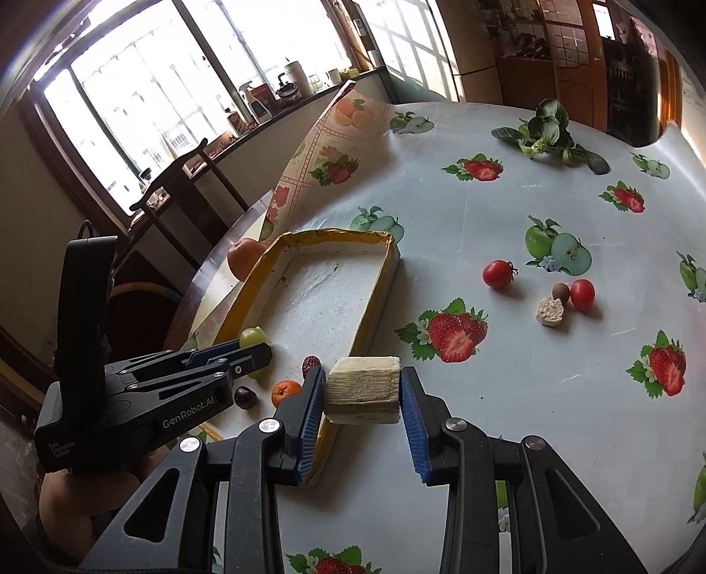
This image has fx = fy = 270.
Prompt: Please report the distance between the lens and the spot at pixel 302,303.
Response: 360 millimetres

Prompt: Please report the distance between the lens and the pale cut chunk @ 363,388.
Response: 116 millimetres

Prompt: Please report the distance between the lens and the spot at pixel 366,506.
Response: 188 millimetres

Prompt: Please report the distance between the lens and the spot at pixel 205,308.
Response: 518 millimetres

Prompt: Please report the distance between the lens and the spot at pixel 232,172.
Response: 1107 millimetres

